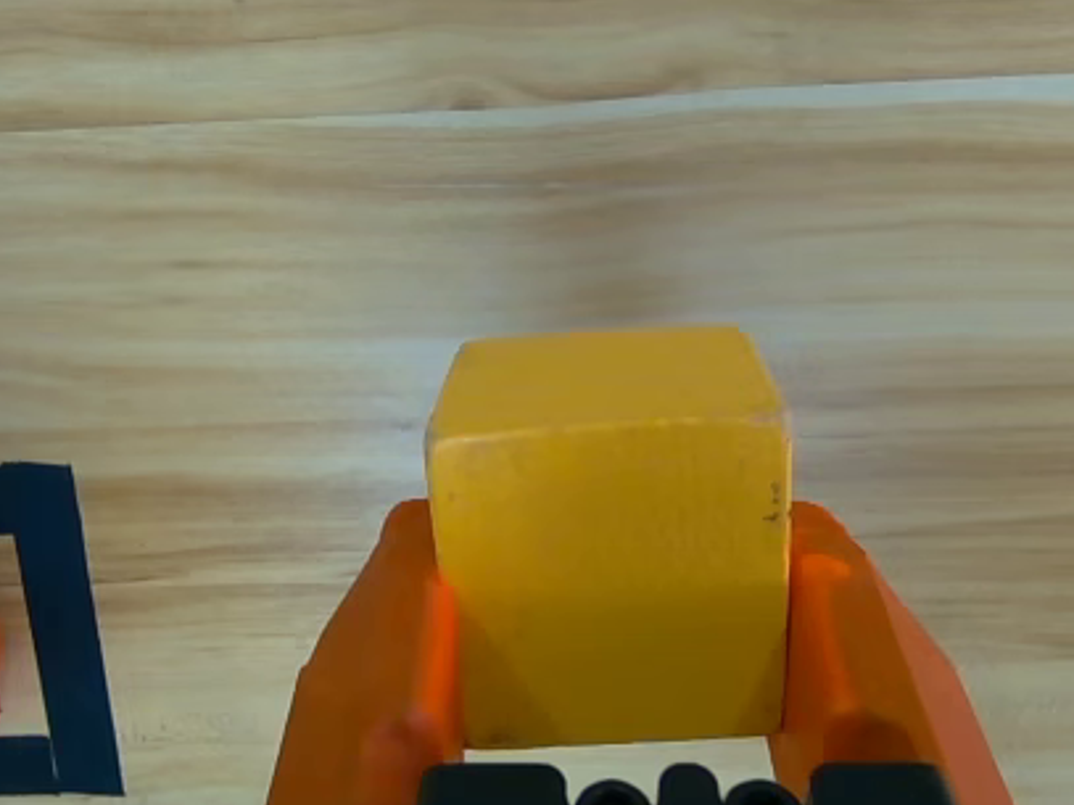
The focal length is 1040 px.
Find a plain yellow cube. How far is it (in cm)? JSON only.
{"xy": [608, 465], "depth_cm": 11.5}
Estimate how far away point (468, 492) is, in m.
0.117
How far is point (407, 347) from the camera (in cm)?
27.3
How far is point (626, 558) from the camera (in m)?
0.120
